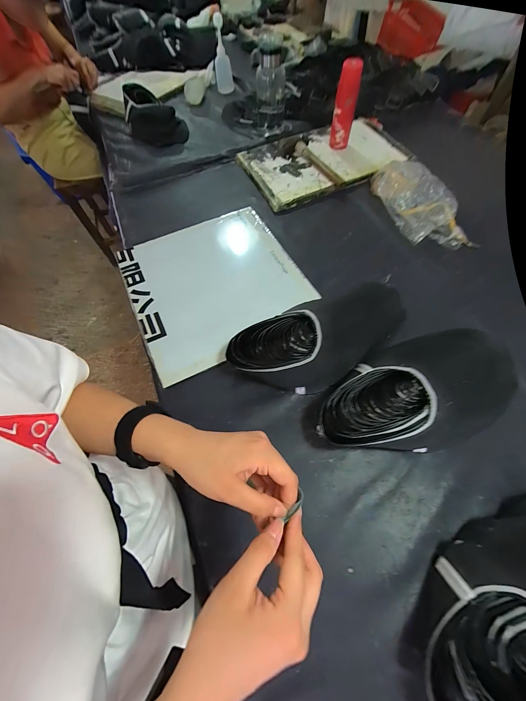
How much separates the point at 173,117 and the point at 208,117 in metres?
0.14

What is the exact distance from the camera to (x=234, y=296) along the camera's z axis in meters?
0.70

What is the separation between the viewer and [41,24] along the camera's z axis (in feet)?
3.38

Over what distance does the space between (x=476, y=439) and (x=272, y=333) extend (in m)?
0.38

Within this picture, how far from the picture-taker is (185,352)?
1.818 ft

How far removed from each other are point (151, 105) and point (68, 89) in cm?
41.9

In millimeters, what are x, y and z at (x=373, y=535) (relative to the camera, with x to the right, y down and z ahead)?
(160, 267, 388)

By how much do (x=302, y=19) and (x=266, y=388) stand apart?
2106 mm

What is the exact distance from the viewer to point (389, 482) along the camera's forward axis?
1.368 feet

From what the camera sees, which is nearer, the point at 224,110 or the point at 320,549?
the point at 320,549

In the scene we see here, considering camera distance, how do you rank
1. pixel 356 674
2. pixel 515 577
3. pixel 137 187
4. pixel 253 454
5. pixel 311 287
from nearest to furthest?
pixel 253 454 < pixel 515 577 < pixel 356 674 < pixel 311 287 < pixel 137 187

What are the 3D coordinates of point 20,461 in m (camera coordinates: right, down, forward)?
(-0.160, 0.073, 0.177)

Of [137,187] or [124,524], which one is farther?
[137,187]

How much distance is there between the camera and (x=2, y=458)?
0.17 m

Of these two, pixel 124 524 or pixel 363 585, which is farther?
pixel 363 585

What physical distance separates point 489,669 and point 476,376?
1.056ft

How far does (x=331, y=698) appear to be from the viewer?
1.045 ft

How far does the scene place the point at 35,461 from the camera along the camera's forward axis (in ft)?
0.60

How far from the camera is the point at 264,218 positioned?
72.8cm

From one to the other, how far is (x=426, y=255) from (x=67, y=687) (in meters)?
0.81

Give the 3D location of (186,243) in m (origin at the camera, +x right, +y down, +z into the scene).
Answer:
(-0.205, -0.288, 0.722)

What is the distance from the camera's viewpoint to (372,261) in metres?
0.62

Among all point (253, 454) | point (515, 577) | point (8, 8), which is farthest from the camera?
point (8, 8)
